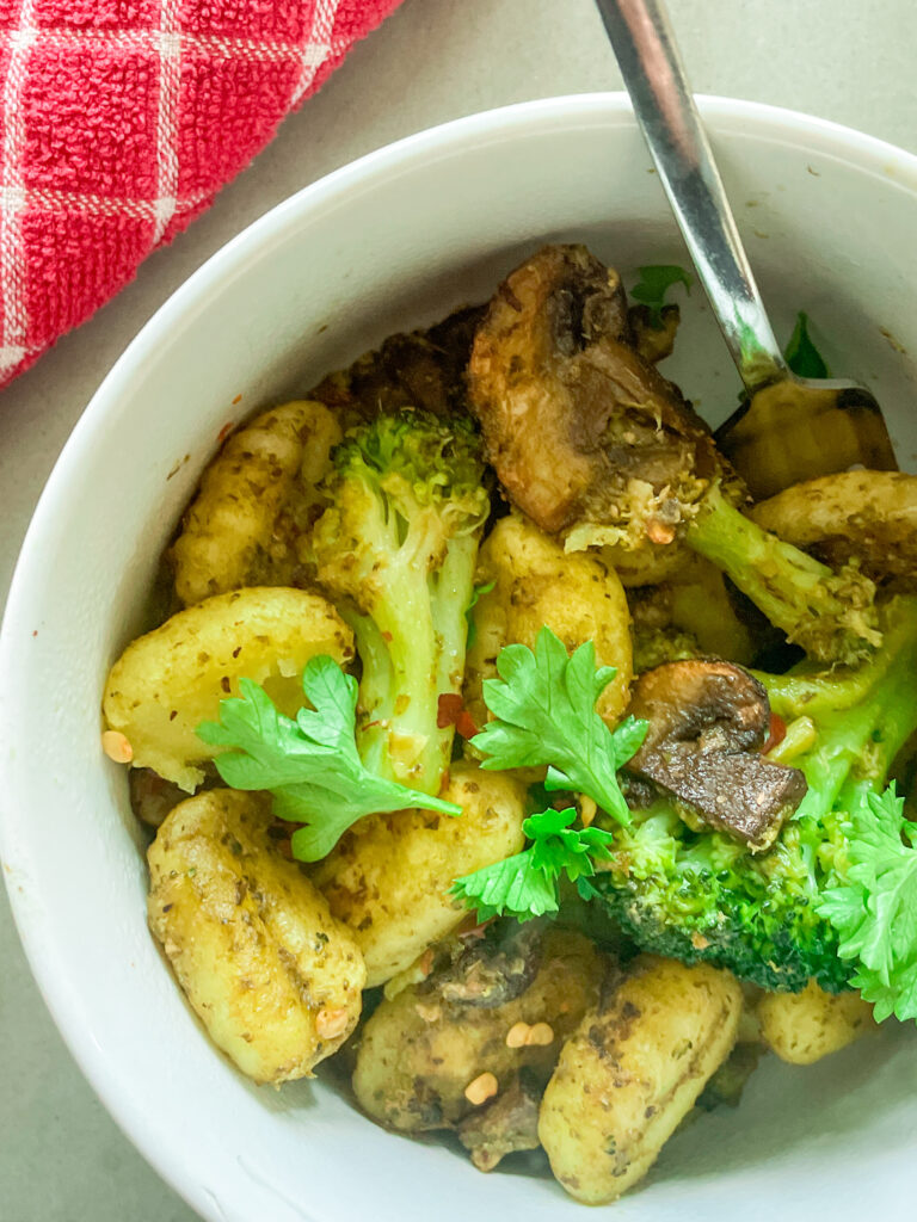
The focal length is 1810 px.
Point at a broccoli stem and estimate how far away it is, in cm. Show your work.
Location: (410, 666)
Opposite edges: (407, 783), (419, 514)
Size in pixels = √((419 - 407)² + (783 - 514)²) = 269 px
Actual size ≈ 3.1 cm
Depth = focal length × actual size / size in pixels = 1810 × 3.1 / 269 = 20.9 cm
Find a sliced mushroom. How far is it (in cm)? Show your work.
Location: (583, 407)
Opposite edges: (517, 267), (647, 539)
Size in pixels = √((647 - 517)² + (539 - 267)²) = 301 px
Actual size ≈ 3.5 cm
Depth = focal length × actual size / size in pixels = 1810 × 3.5 / 301 = 21.0 cm
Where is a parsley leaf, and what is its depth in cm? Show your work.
Location: (307, 758)
Opposite edges: (221, 702), (459, 814)
Size in pixels = √((459 - 221)² + (814 - 702)²) = 263 px
Actual size ≈ 2.9 cm
Depth = focal length × actual size / size in pixels = 1810 × 2.9 / 263 = 20.0 cm
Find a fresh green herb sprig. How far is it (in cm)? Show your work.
Location: (570, 759)
Opposite edges: (533, 915), (560, 640)
Size in pixels = √((560 - 533)² + (915 - 640)²) = 276 px
Actual size ≈ 3.1 cm
Depth = focal length × actual size / size in pixels = 1810 × 3.1 / 276 = 20.3 cm
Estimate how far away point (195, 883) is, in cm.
20.4
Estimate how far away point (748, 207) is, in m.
0.201
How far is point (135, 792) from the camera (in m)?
0.216
